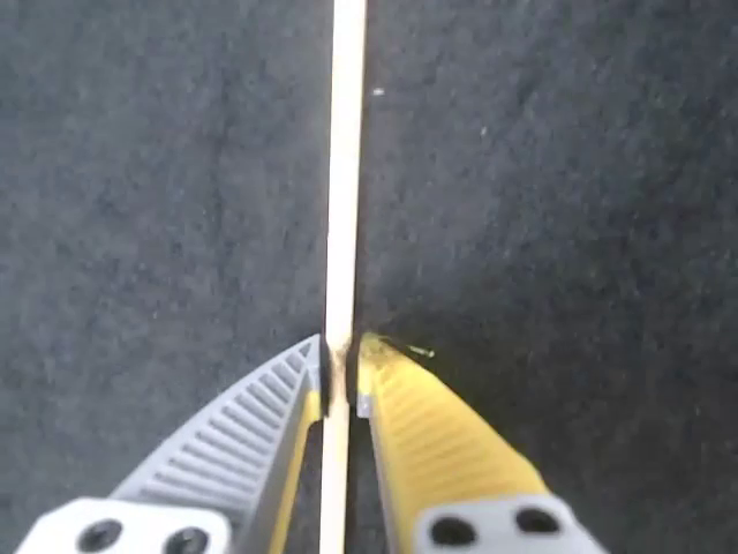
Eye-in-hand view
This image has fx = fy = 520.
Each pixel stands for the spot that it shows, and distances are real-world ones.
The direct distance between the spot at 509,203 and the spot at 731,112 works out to 37 mm.
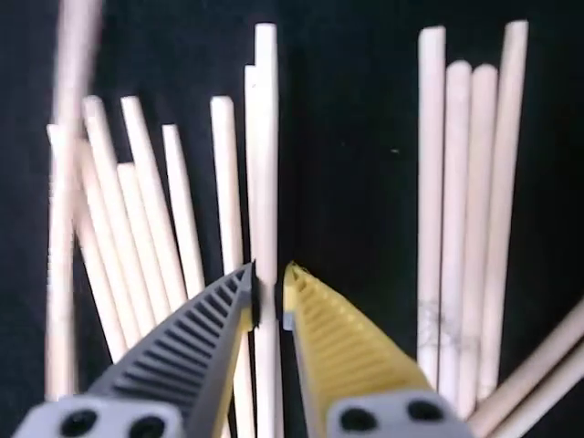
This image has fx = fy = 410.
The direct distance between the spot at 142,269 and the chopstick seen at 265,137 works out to 55 mm.
